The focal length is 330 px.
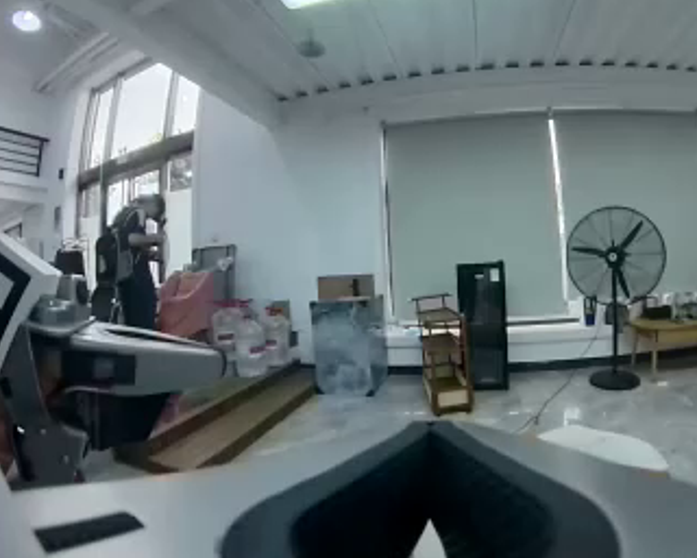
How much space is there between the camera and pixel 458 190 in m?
3.087

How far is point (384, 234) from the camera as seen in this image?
3.300 m

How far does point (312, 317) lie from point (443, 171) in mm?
1916

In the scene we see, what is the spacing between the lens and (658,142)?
225.2 centimetres

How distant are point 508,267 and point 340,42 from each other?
8.399ft

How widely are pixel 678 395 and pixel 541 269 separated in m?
1.678

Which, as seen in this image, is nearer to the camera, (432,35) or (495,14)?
(495,14)

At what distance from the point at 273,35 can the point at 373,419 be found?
9.987 ft

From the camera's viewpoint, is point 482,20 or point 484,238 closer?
point 482,20

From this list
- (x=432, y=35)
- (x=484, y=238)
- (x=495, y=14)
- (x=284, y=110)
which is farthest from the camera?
(x=284, y=110)

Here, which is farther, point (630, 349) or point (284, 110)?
point (284, 110)

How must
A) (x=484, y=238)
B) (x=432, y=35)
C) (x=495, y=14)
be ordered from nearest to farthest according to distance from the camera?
(x=495, y=14) < (x=432, y=35) < (x=484, y=238)

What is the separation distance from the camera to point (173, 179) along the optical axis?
481.1cm

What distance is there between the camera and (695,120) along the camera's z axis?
2044mm

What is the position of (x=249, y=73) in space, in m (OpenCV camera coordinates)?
(-1.021, -1.922, 2.870)

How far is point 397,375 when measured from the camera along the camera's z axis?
3177mm

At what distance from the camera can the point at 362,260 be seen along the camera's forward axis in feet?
10.958

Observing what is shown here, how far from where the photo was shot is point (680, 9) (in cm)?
118.7

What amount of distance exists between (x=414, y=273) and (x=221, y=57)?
8.856 ft

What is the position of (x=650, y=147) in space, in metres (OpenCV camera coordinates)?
(2.996, -1.377, 2.296)

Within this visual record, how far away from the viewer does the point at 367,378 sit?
271.9 cm

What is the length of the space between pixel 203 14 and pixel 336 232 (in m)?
2.240

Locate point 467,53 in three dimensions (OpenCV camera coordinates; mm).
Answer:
(963, -2027, 2429)
